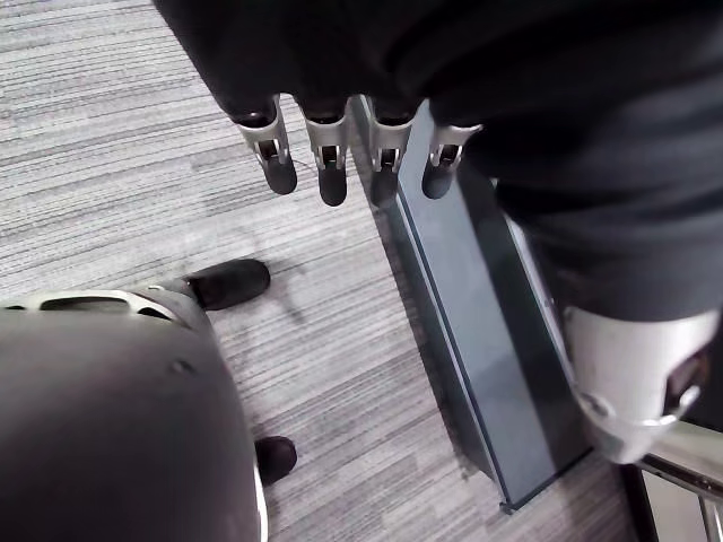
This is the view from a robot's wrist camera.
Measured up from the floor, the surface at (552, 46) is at 55.2 cm.
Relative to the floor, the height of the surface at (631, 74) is 55.7 cm.
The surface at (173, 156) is 0.0 cm above the floor.
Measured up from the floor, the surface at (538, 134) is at 54.1 cm.
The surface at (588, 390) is 51.3 cm above the floor.
